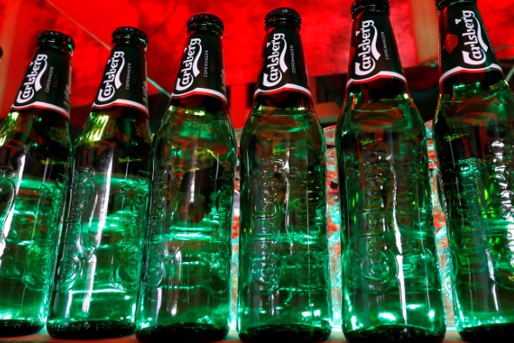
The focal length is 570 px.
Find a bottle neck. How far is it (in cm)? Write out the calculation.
Location: (464, 47)
Edges: (457, 2), (470, 80)
Size in the image = √((470 - 457)² + (80 - 2)²) = 79 px
True size ≈ 5.3 cm
Depth = focal length × true size / size in the image = 570 × 5.3 / 79 = 38.2 cm
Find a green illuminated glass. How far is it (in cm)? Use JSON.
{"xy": [490, 191], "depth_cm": 33.6}
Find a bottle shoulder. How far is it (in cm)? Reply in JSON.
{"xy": [33, 131], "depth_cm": 42.8}
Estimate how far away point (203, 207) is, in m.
0.373
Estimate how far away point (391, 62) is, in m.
0.389
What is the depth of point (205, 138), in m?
0.403
